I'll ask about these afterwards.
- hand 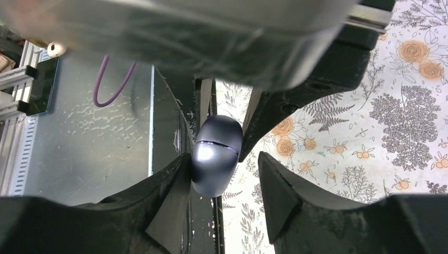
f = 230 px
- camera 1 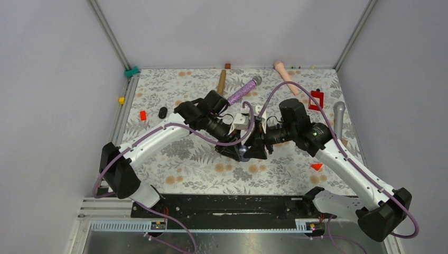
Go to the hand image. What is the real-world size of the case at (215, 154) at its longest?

around 5.2cm

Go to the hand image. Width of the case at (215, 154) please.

around 2.7cm

